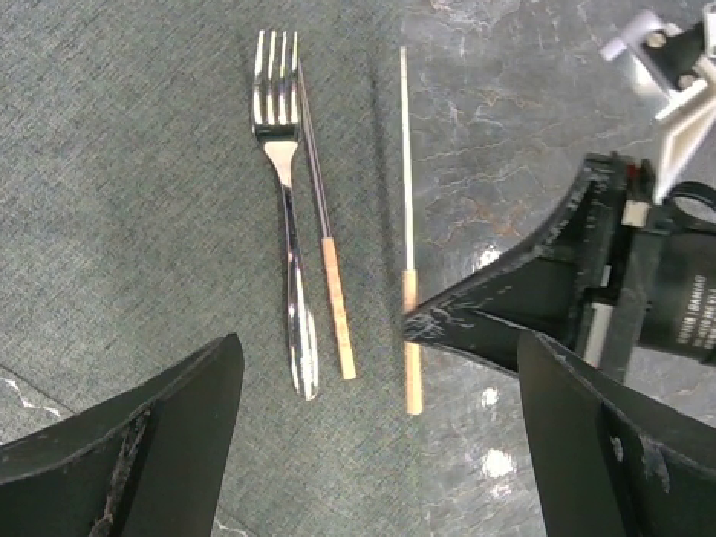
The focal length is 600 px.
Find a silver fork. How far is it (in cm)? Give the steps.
Location: (276, 84)
Edge pixels: (271, 30), (294, 384)
Size in the image = sqrt((294 - 271)^2 + (384 - 30)^2) = 355 px
True size ≈ 19.1 cm
Distance = focal length * true size / size in the image = 600 * 19.1 / 355 = 32.3 cm
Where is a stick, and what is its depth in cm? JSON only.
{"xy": [409, 184], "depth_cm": 35.8}
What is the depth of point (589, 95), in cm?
41.7
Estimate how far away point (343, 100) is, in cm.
33.7
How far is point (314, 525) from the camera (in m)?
0.34
